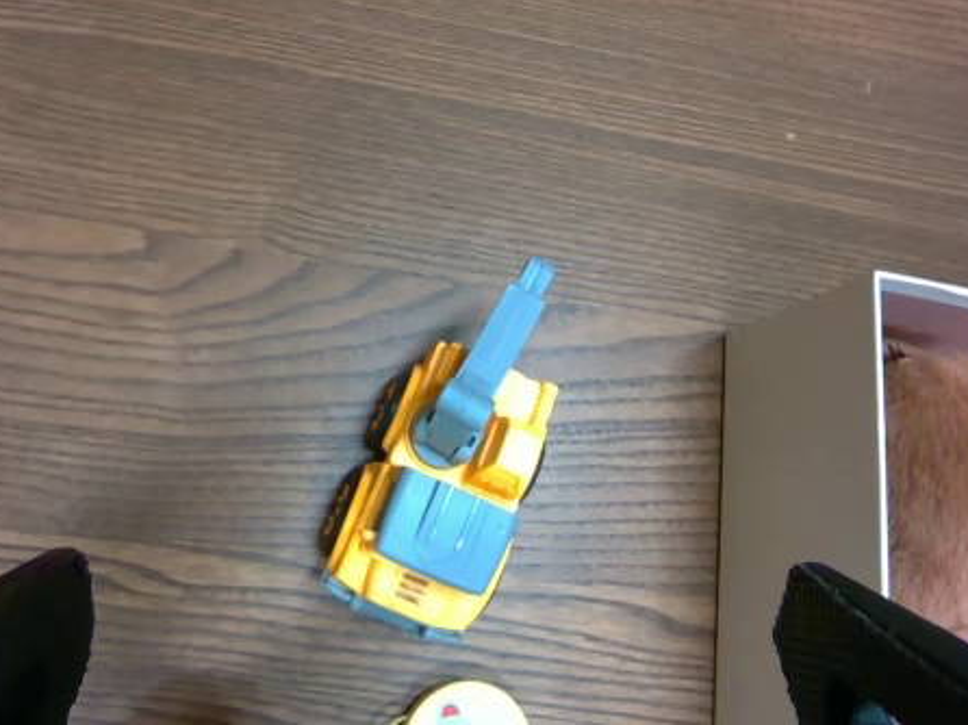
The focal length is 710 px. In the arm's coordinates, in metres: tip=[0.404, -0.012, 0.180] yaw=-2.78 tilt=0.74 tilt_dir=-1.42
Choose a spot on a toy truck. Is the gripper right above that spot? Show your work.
Toy truck: pixel (419, 528)
Spot straight below the gripper: (354, 552)
Gap right in the image ≈ 0.018 m
Gap up in the image ≈ 0.007 m
Image right, in the arm's axes = (cos(yaw), sin(yaw)) = (cos(-2.78), sin(-2.78)) = (-0.935, -0.354)
Image up, in the arm's axes = (-sin(yaw), cos(yaw)) = (0.354, -0.935)
Move = gap right × image right + gap up × image up = 0.018 × (-0.935, -0.354) + 0.007 × (0.354, -0.935) = (-0.014, -0.013) m
Target = tip + move = (0.404, -0.012) + (-0.014, -0.013) = (0.390, -0.025) m
Distance to move = √((-0.014)² + (-0.013)²) = 0.019 m
Lined up (within 0.02 m)? 0.019 < 0.02, so yes
